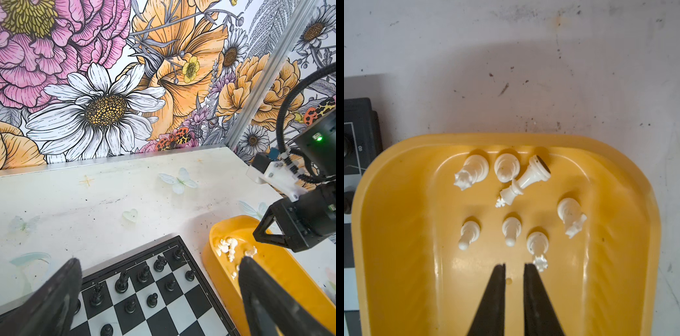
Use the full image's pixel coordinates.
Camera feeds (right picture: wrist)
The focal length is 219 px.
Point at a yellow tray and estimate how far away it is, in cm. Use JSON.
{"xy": [396, 215], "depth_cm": 14.6}
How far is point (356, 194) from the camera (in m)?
0.115
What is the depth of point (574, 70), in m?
0.163
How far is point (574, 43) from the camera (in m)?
0.161
